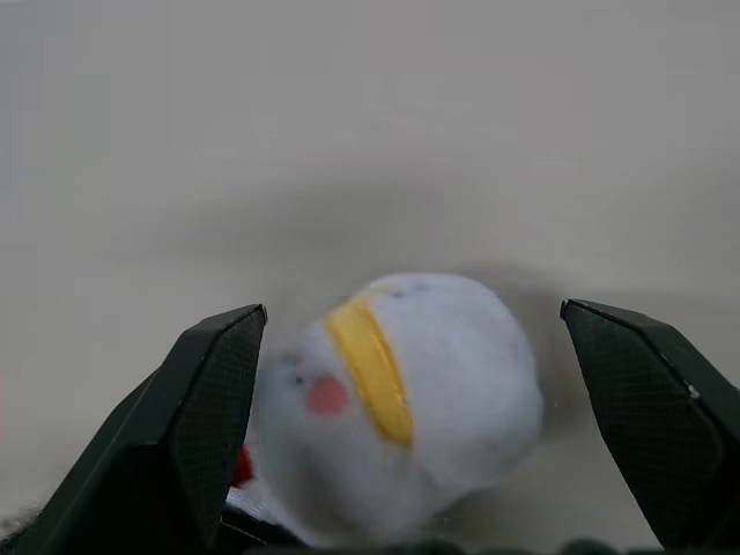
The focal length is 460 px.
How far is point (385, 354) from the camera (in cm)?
9.0
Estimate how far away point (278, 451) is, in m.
0.093
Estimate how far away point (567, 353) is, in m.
0.107
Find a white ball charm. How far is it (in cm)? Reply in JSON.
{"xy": [405, 406], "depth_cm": 8.5}
